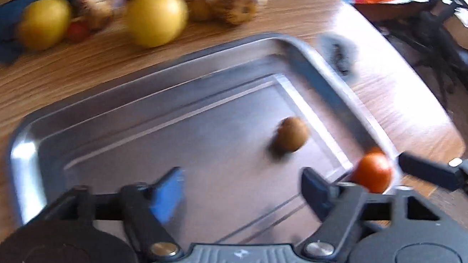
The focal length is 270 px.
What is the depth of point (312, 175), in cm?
13.2
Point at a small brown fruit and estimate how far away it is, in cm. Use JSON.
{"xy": [292, 133], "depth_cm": 20.4}
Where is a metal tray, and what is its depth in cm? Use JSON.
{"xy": [206, 112], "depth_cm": 22.5}
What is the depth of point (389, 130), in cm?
24.9
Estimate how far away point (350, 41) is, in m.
0.320
